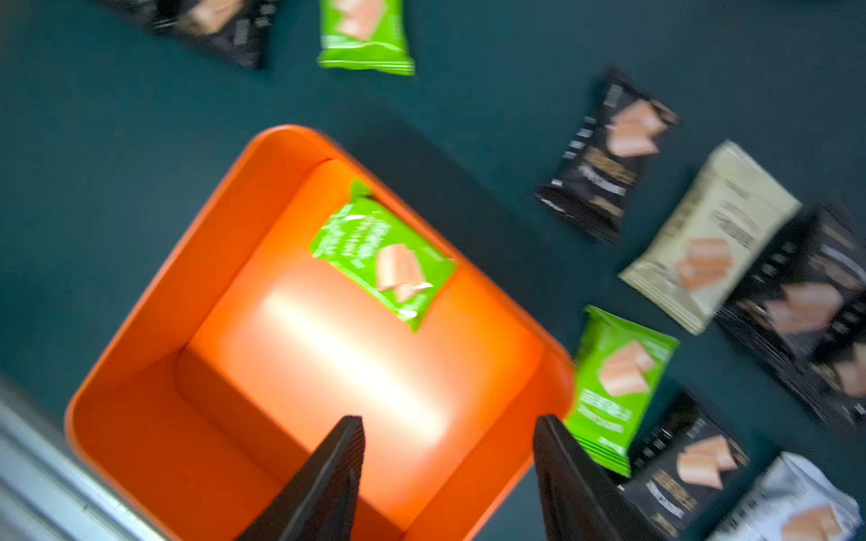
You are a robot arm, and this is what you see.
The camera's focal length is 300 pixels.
- A tool is carried from the white packet located at (735, 207) straight over to the green packet located at (377, 250). Does it head right or left in the picture? Return JSON.
- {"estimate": "left"}
- Would the white packet located at (735, 207) be in the half of this photo touching the neighbouring image if the neighbour went on the left? Return JSON.
- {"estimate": "no"}
- Shifting the gripper to the camera's left: is that moving closer to the black packet located at (611, 149)? Return JSON.
- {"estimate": "no"}
